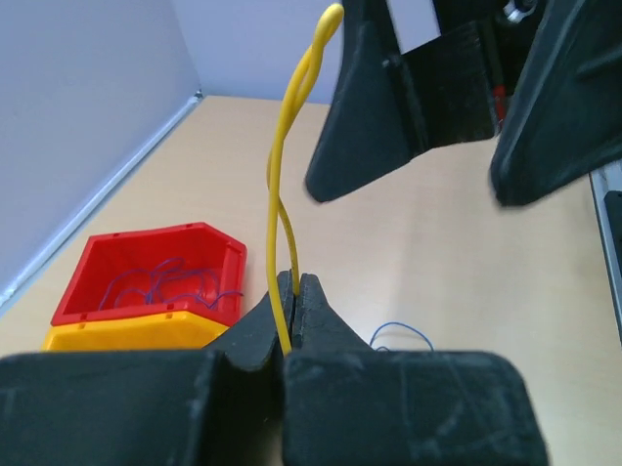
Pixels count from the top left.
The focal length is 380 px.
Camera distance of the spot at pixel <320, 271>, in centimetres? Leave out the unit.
48.3
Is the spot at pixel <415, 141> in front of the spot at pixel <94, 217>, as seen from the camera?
Yes
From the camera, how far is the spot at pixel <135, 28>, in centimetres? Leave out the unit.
65.1
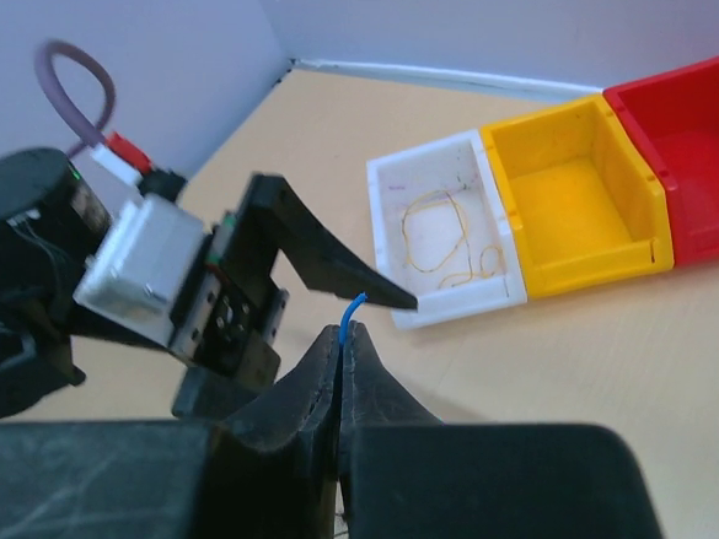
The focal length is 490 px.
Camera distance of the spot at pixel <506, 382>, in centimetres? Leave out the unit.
41.9
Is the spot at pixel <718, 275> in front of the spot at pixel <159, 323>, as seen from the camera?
No
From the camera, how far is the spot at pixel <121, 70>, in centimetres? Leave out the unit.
66.9
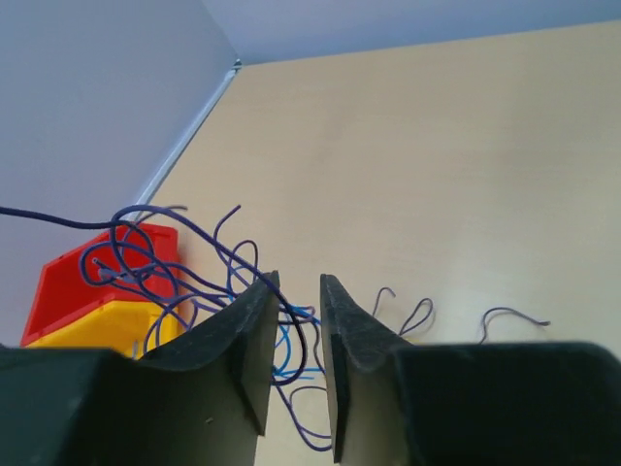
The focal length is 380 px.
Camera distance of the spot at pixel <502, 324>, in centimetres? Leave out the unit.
31.0
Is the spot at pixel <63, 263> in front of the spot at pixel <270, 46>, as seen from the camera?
Yes
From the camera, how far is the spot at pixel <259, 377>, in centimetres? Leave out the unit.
11.3
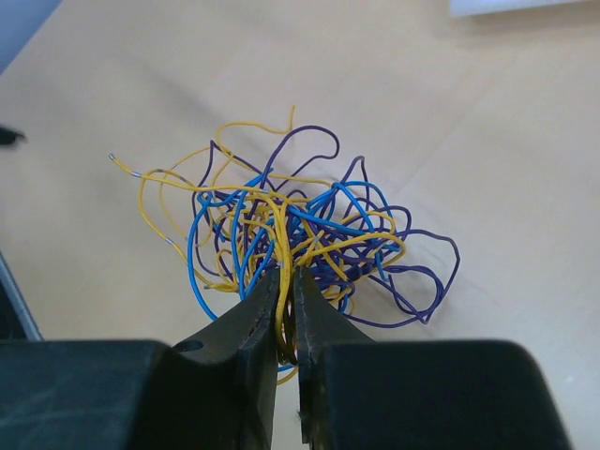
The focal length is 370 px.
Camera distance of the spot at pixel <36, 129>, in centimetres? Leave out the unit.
41.5
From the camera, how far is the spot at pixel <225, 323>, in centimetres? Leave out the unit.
8.9
